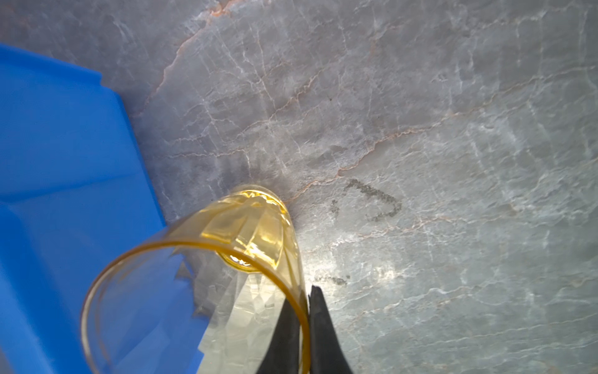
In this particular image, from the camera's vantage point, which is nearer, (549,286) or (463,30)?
(463,30)

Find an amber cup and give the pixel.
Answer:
(252, 227)

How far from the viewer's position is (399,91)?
134 mm

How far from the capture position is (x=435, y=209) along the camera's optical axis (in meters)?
0.146

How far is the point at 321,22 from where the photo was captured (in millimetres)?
133

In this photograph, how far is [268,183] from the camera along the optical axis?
0.159 m

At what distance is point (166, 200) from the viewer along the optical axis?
0.175m

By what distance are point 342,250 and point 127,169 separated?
0.168m

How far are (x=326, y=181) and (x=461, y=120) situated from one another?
92mm

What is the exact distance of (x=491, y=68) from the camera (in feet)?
0.411

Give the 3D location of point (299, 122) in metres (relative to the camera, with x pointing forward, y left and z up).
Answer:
(0.147, 0.002, 0.038)

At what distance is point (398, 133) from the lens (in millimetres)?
140

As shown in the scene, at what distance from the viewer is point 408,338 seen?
17.0 cm

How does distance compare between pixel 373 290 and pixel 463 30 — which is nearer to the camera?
pixel 463 30

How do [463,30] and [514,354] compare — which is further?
[514,354]

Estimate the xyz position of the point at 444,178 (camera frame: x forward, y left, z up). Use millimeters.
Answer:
(141, -95, 1)

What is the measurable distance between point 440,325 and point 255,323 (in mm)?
149

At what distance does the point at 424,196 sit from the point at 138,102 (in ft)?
0.725
